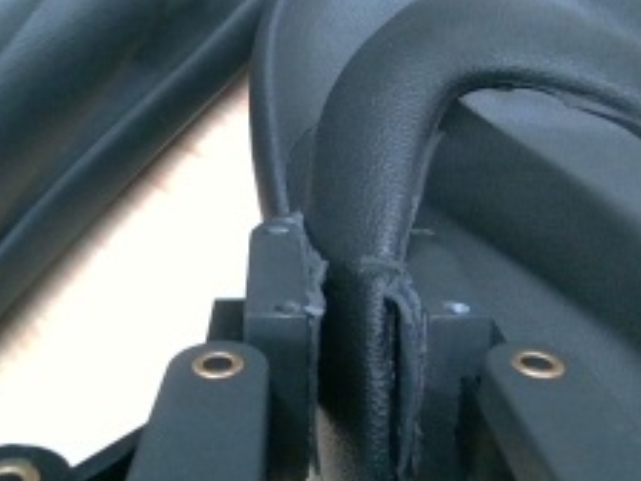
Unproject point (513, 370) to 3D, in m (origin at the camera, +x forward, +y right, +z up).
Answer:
(0.072, 0.022, -0.015)

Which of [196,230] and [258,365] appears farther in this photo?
[196,230]

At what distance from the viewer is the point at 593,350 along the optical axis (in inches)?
5.01

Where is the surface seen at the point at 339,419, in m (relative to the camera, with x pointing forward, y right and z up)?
(0.087, 0.002, -0.025)

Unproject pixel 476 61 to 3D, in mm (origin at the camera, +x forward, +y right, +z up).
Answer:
(107, 26, 30)

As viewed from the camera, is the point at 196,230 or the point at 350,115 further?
the point at 196,230

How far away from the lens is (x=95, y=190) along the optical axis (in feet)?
0.556

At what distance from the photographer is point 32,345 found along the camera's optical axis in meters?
0.173

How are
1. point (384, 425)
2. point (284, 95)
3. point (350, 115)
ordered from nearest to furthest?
point (384, 425) < point (350, 115) < point (284, 95)

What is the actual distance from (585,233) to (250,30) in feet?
0.356

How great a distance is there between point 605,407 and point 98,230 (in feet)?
0.508

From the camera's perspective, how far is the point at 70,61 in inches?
5.70

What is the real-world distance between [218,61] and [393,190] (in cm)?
10.5

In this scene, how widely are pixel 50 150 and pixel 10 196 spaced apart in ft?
0.049

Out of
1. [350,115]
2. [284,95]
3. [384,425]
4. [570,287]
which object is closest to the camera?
[384,425]

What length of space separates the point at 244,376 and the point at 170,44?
13.9 centimetres

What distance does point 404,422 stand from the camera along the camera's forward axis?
0.084 m

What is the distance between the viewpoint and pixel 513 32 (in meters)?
0.110

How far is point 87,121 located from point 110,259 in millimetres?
42

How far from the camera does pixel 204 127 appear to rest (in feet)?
0.630

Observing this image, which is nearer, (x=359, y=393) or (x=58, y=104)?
(x=359, y=393)

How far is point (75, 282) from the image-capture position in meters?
0.179

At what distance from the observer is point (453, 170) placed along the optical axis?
154 mm
